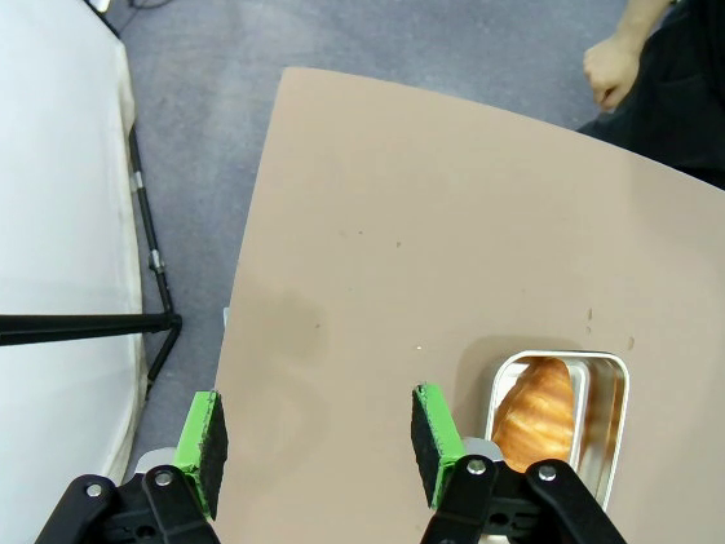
- What is the distance between the camera and the spot at (661, 423) in centimeters?
- 39.9 centimetres
- What is the distance between the camera and the spot at (496, 253) in centimeters?
- 40.7 centimetres
- What is the distance between the camera and the spot at (212, 84) in centimeters?
- 160.8 centimetres
- What is the distance between the camera and the spot at (306, 199) in centimeters?
- 40.5 centimetres
- What is the distance between the camera and the spot at (476, 67) in centimeters?
- 165.0 centimetres
- What is the distance between the camera and the spot at (270, 399) in centimeters?
- 38.4 centimetres
